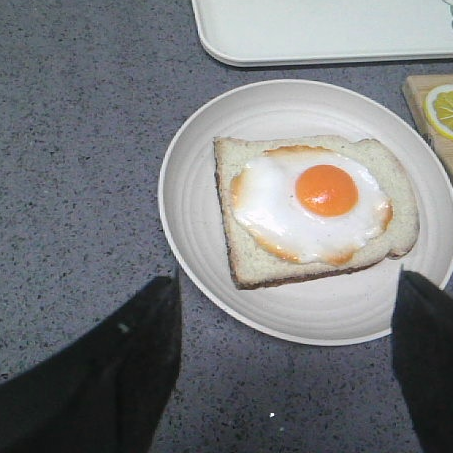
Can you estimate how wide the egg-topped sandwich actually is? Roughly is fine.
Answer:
134 mm.
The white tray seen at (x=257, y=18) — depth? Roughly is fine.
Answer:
442 mm.
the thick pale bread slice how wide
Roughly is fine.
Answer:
134 mm.
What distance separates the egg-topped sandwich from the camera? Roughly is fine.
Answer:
313 mm.
